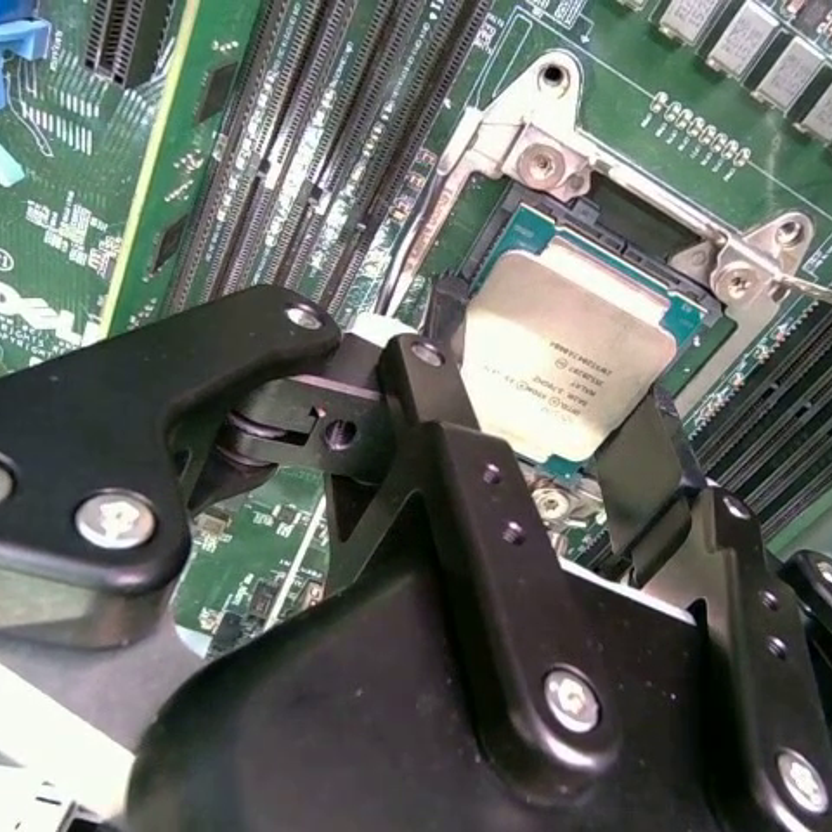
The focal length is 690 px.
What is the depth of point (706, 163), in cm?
12.9
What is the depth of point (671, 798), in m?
0.07
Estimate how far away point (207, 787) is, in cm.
4.8
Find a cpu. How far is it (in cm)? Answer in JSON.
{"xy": [560, 349], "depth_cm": 14.3}
